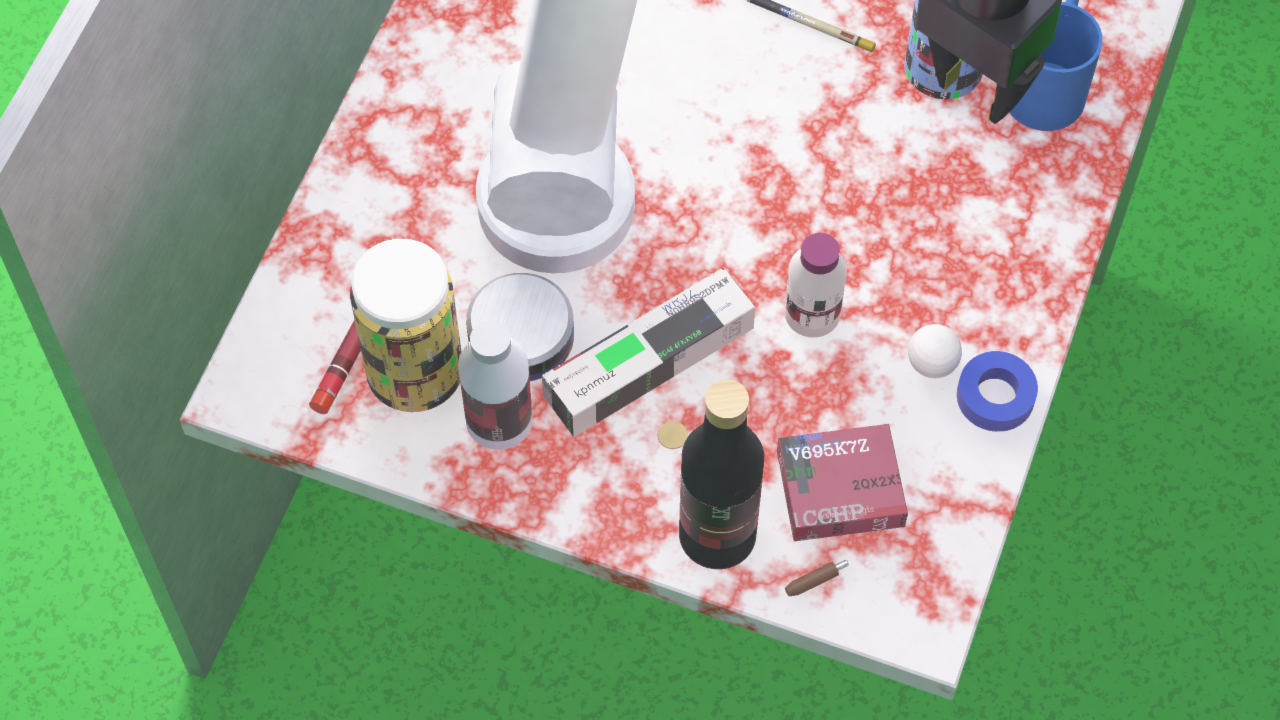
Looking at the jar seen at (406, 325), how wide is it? 0.07 m.
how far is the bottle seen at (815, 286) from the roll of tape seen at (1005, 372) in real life 0.17 m.
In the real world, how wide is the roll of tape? 0.06 m.
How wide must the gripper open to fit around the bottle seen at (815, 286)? 0.05 m.
